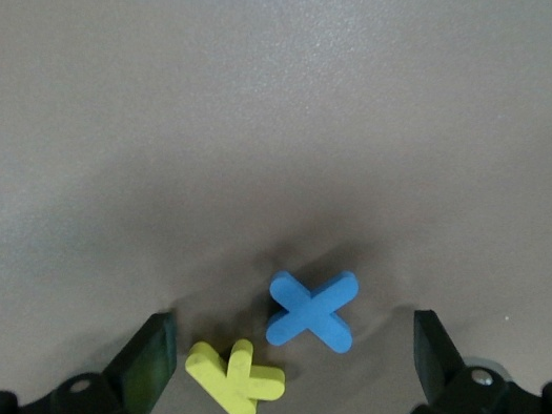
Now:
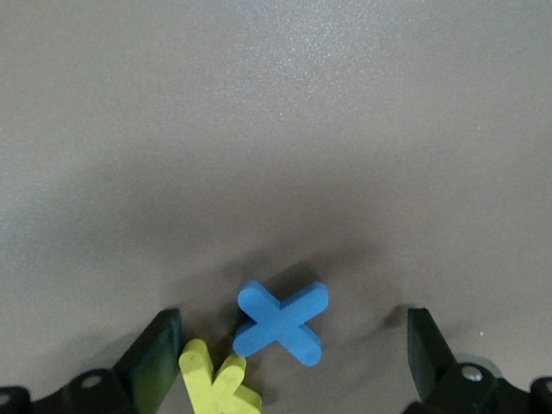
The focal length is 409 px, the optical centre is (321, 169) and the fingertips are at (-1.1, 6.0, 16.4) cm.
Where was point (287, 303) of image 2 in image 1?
[317, 292]
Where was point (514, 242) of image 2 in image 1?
[523, 237]
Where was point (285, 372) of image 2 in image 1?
[316, 360]
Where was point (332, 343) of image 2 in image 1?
[362, 330]
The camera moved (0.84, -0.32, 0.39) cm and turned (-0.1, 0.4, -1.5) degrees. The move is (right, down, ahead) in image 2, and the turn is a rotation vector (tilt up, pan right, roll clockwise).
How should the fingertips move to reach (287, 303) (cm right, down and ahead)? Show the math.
In image 1: (317, 292)
Lens distortion: small
Without the rotation = (317, 292) rotated by (0.1, -0.4, 1.5) degrees = (311, 291)
Shift in x = 311 - 287 = 24 px
Pixels from centre = 311 - 321 = -10 px
Depth = (focal length * move right - pixels from centre * move ahead) / shift = (409 * 0.84 - (-10) * 0.39) / 24 = (343.56 - (-3.9)) / 24 = 347.46 / 24 = 14.5 cm
Right of the camera = (x - centre x) * depth / focal length = (287 - 321) * 14.5 / 409 = -1.2 cm
Down from the camera = (y - centre y) * depth / focal length = (303 - 169) * 14.5 / 409 = 4.8 cm
From the fingertips = (right, down, depth) - fingertips = (-1.2, 4.8, 14.5) - (-1.1, 6.0, 16.4) = (-0.1, -1.2, -1.9) cm
Between the fingers? maybe
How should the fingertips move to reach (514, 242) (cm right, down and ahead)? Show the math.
In image 1: (523, 237)
Lens distortion: small
Without the rotation = (523, 237) rotated by (0.1, -0.4, 1.5) degrees = (518, 241)
Shift in x = 518 - 514 = 4 px, too small to triangulate
Depth by eye ~ 15.1 cm
Right of the camera = (x - centre x) * depth / focal length = (514 - 321) * 15.1 / 409 = 7.1 cm
Down from the camera = (y - centre y) * depth / focal length = (242 - 169) * 15.1 / 409 = 2.7 cm
From the fingertips = (right, down, depth) - fingertips = (7.1, 2.7, 15.1) - (-1.1, 6.0, 16.4) = (8.2, -3.3, -1.3) cm
Between the fingers? no
